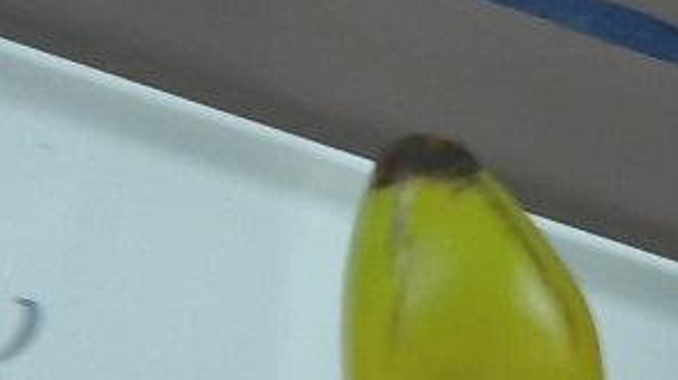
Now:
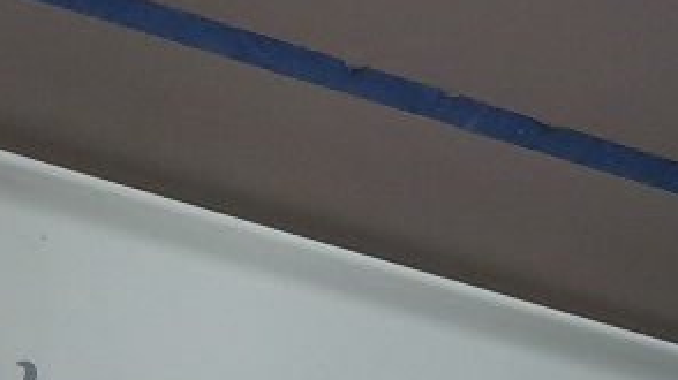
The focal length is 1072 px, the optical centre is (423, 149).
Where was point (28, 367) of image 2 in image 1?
[33, 306]
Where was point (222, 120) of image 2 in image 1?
[273, 8]
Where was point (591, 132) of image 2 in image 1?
out of view
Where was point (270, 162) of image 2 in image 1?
[333, 63]
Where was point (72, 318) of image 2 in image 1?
[79, 250]
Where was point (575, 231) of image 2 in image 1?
out of view
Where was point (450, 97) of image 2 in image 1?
out of view
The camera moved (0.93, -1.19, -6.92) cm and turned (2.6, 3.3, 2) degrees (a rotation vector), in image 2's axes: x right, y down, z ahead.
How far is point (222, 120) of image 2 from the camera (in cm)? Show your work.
Match in image 1: (273, 8)
Lens distortion: small
Without the rotation = (273, 8) rotated by (-2.6, -3.3, -2) degrees = (206, 63)
Disparity in y = 63 - 120 = -57 px
Pixels from centre = 63 - 149 = -86 px
Depth = (focal length × move down - pixels from centre × move ahead) / disparity = (1072 × (-1.19) - (-86) × (-6.92)) / (-57) = (-1275.68 - 595.12) / (-57) = -1870.8 / (-57) = 32.8 cm
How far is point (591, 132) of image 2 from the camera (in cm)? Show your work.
Match in image 1: out of view, so can't triangulate
Depth by eye ≈ 33.8 cm
